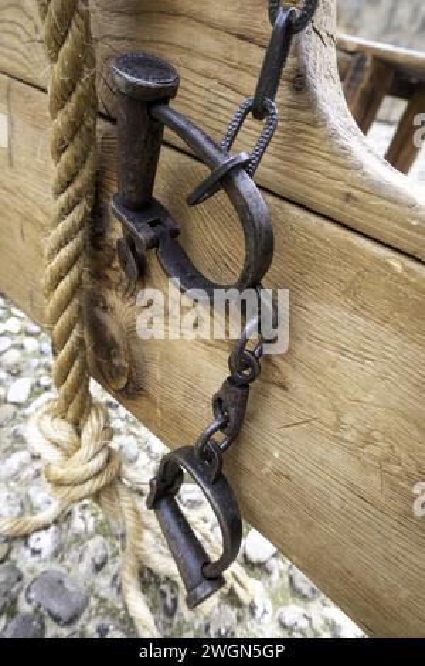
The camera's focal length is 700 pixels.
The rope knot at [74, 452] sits 0.48 m from the camera.
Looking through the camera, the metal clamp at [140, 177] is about 0.35 m away.
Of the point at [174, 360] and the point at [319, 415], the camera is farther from the point at [174, 360].
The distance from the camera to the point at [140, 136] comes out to 0.34 m.
